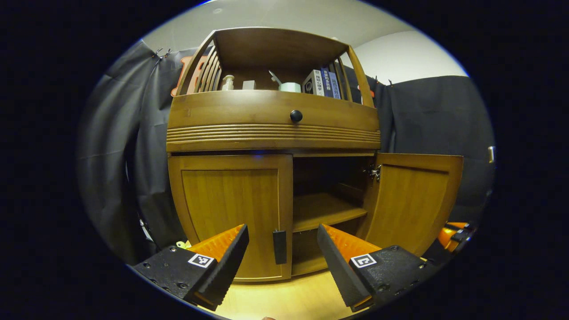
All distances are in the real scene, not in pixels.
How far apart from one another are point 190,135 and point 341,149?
0.331 m

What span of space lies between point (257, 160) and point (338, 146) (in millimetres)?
184

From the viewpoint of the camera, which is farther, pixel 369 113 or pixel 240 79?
pixel 240 79

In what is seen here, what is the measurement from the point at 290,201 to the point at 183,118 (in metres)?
0.307

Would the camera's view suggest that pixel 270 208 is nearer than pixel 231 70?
Yes

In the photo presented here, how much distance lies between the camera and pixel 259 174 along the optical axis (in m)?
0.284

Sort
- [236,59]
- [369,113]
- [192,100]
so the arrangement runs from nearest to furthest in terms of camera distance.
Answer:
[192,100] < [369,113] < [236,59]

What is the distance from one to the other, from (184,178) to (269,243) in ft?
0.885

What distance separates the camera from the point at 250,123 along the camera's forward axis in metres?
0.259

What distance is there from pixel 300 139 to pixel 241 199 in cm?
18.8

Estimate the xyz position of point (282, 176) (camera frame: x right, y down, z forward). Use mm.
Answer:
(-2, 34, 296)

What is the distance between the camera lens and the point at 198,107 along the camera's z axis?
0.744 ft

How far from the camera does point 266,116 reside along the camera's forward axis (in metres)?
0.266

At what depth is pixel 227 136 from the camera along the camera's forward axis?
0.249 metres

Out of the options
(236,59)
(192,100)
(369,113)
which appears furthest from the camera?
(236,59)

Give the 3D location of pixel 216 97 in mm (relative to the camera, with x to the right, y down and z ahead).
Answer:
(-135, -148, 235)

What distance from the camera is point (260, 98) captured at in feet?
0.850

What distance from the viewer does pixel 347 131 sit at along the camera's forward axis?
0.316m

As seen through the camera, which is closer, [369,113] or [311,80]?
[369,113]

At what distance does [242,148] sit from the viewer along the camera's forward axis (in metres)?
0.259

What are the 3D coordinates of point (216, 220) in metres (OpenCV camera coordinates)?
(-0.150, 0.146, 0.266)

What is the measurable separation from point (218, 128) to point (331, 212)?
0.428 meters

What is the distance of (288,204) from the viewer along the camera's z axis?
0.310 metres
